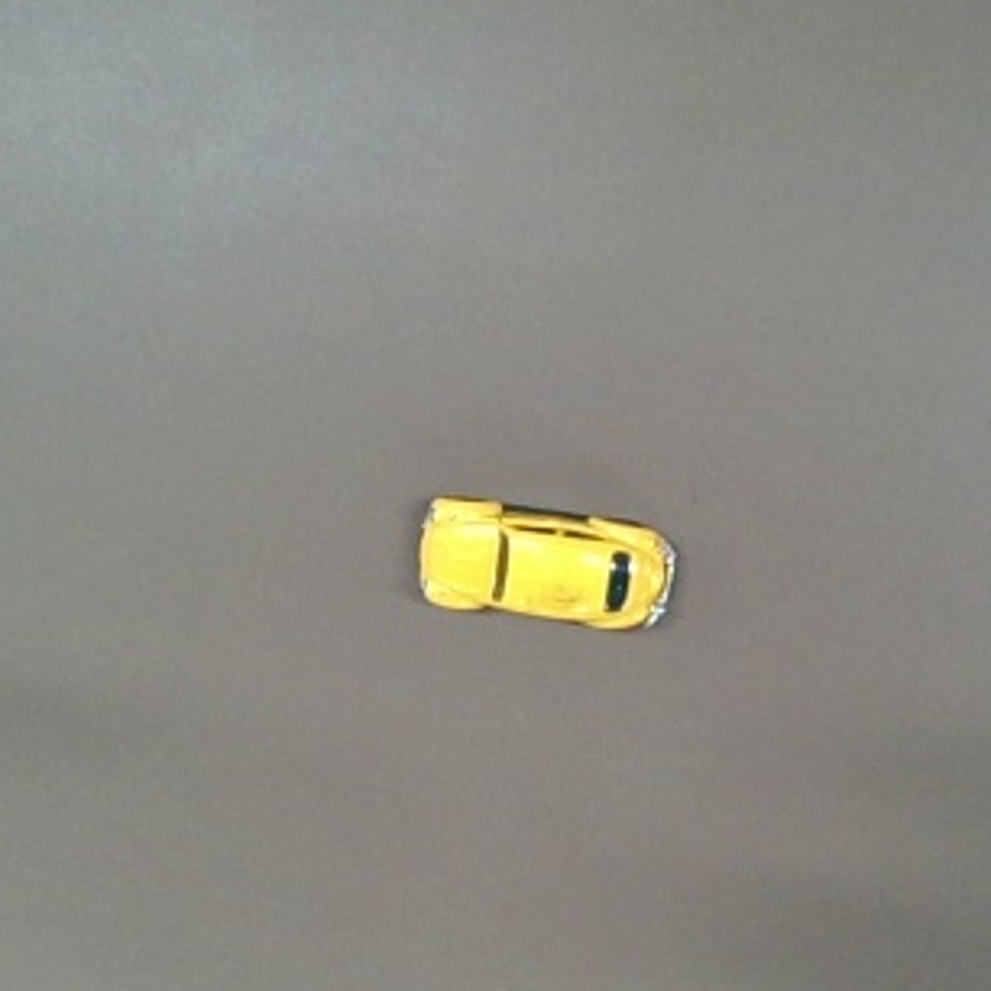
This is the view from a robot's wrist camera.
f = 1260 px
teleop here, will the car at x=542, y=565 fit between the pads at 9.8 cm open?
Yes.
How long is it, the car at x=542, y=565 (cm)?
Roughly 11.0 cm at its longest.
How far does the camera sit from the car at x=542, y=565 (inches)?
20.5 in or so.
